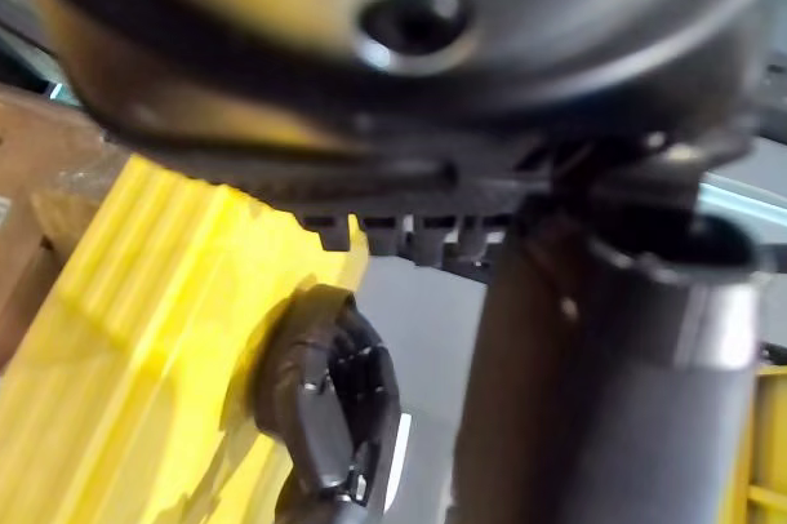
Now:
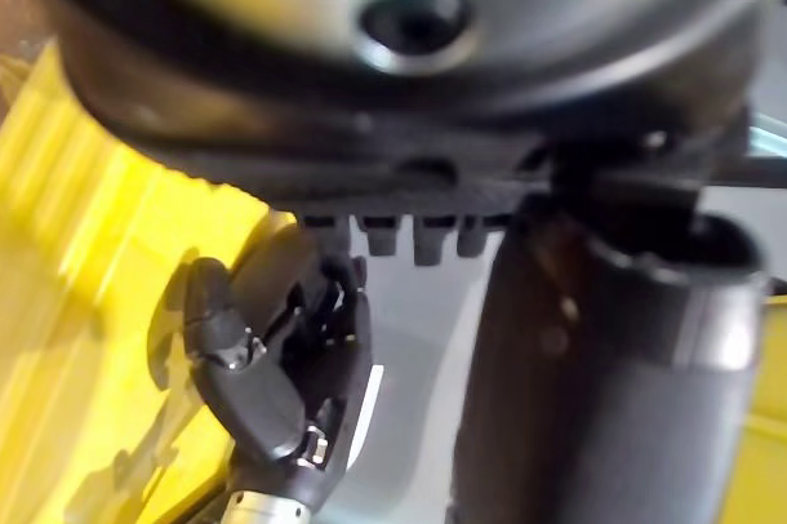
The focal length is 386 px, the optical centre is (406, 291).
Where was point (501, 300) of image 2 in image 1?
on the gripper
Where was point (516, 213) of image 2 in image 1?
on the gripper
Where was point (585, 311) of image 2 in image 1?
on the gripper
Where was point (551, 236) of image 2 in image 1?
on the gripper
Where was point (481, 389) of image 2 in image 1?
on the gripper
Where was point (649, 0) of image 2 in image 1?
on the gripper
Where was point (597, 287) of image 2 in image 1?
on the gripper
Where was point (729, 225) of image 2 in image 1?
on the gripper
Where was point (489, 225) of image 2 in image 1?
on the gripper
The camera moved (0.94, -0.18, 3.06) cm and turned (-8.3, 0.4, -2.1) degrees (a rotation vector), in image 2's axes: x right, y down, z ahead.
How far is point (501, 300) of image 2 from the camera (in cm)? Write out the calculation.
In image 1: it moves with the camera, so can't triangulate
Depth by eye ≈ 5.9 cm
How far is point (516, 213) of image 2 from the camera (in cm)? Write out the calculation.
In image 1: it moves with the camera, so can't triangulate
Depth by eye ≈ 6.1 cm
